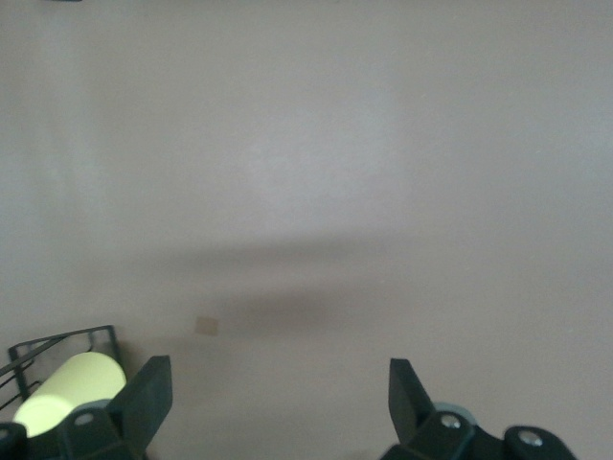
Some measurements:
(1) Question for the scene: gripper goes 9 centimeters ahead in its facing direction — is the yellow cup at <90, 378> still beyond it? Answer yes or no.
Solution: yes
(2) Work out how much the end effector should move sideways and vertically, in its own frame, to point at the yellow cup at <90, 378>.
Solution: To line the gripper up with the yellow cup at <90, 378> in its own frame, it should move 218 millimeters left and 121 millimeters down.
